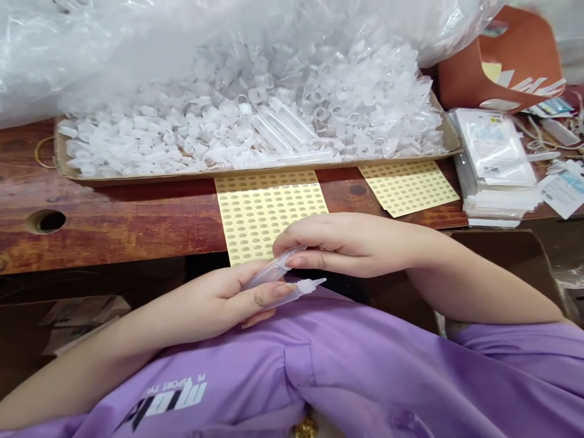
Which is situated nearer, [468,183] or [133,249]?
[133,249]

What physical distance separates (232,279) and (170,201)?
137 mm

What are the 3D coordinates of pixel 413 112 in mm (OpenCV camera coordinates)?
(162, -188, 275)

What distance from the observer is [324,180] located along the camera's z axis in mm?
255

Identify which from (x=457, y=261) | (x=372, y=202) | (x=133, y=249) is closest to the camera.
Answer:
(x=457, y=261)

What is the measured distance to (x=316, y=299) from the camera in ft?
0.722

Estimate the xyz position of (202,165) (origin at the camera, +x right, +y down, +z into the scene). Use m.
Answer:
(-0.099, -0.077, 0.209)

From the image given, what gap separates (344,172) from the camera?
26.6cm

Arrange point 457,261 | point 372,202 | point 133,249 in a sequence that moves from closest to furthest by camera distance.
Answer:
point 457,261 < point 133,249 < point 372,202

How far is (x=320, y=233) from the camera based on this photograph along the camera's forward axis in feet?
0.447

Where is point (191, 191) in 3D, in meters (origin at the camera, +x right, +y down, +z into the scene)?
(-0.114, -0.041, 0.215)

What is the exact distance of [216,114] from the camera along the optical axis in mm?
212

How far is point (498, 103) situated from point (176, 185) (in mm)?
487

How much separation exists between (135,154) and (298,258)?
209 mm

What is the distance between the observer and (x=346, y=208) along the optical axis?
250 millimetres

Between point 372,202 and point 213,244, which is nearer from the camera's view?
point 213,244

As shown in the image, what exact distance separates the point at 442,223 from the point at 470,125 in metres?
0.195

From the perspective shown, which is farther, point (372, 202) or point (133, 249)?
point (372, 202)

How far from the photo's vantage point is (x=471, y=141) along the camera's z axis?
292mm

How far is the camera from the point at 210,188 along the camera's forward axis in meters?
0.218

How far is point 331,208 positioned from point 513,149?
0.969 feet

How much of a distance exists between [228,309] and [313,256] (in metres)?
0.076

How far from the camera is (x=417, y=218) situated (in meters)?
0.270
